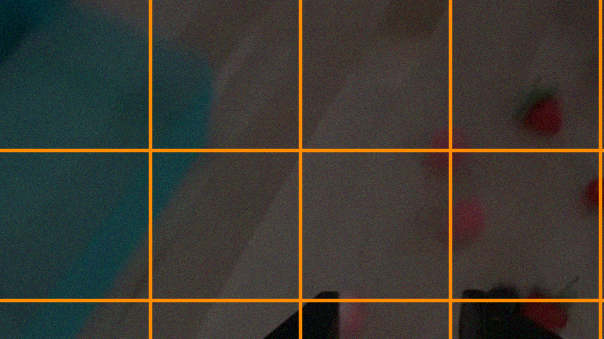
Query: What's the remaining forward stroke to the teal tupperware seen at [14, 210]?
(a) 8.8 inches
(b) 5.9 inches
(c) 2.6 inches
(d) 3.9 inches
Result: a
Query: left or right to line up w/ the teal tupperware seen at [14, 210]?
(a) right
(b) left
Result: b
